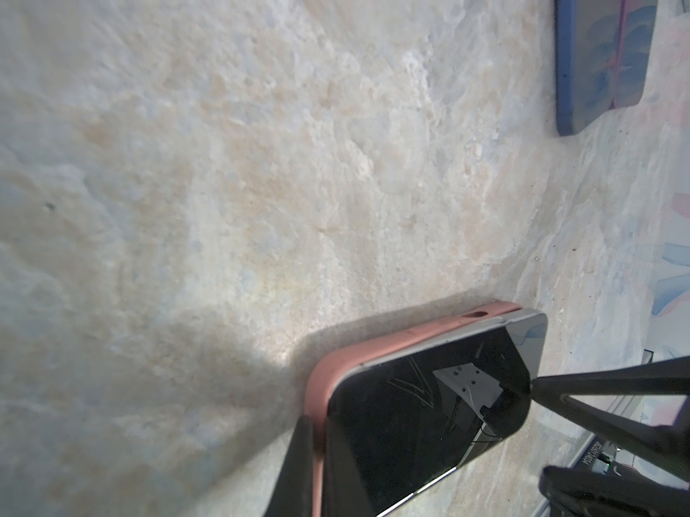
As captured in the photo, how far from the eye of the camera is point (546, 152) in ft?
0.634

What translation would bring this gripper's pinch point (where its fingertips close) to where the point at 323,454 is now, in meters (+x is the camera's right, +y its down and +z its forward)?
(0.003, 0.002, -0.007)

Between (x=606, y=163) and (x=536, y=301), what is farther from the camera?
(x=606, y=163)

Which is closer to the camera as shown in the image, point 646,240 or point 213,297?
point 213,297

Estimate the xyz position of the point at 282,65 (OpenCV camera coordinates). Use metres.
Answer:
(-0.018, -0.051, 0.082)

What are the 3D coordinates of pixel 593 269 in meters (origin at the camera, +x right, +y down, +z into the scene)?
(0.222, 0.010, 0.285)

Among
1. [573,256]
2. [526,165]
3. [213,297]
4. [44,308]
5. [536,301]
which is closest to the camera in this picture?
[44,308]

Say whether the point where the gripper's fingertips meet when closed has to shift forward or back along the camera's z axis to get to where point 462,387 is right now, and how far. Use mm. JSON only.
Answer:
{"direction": "forward", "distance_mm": 48}

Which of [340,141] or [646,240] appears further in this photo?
[646,240]

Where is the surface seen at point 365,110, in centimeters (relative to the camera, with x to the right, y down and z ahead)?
(0.6, -4.8, 10.2)

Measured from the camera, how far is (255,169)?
8.1 cm

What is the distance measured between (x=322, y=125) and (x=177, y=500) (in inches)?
4.47

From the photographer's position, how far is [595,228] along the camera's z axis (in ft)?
0.892

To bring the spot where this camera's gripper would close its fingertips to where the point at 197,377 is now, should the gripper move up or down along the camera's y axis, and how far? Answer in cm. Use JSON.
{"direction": "up", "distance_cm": 2.2}

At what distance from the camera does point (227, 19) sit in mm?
72

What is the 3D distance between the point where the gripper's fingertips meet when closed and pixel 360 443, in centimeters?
2.3

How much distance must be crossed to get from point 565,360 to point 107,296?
13.30 inches

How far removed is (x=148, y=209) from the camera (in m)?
0.065

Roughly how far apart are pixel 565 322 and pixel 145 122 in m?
0.310

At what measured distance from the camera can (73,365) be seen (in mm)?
60

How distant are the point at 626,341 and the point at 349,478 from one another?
1.688 ft

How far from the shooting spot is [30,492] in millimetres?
57

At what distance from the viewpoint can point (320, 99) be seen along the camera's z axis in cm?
9.1

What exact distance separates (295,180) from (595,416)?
196 mm

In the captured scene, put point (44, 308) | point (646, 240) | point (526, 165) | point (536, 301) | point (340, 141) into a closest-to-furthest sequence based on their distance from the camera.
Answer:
1. point (44, 308)
2. point (340, 141)
3. point (526, 165)
4. point (536, 301)
5. point (646, 240)

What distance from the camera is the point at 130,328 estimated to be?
66 mm

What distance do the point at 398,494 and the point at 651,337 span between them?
0.658 m
